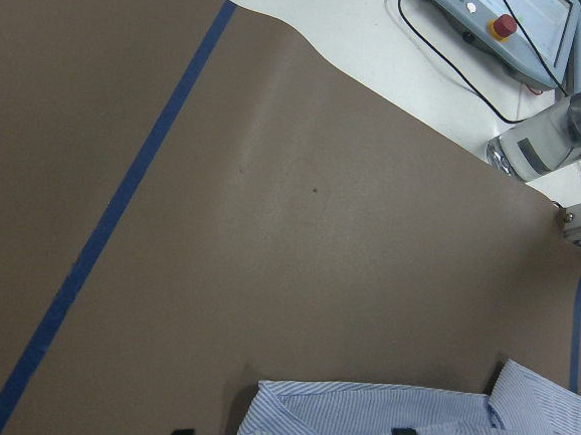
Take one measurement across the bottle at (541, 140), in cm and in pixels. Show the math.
Actual size: about 6.6 cm
Edge pixels: (529, 118), (558, 168)
Size in pixels = sqrt((558 - 529)^2 + (168 - 118)^2) = 58 px
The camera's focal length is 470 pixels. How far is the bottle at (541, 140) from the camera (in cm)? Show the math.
Depth = focal length * actual size / size in pixels = 470 * 6.6 / 58 = 53.5 cm
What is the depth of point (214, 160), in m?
0.327
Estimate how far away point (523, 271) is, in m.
0.412
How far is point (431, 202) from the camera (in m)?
0.395
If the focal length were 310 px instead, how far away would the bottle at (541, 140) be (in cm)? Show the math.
Depth = focal length * actual size / size in pixels = 310 * 6.6 / 58 = 35.3 cm
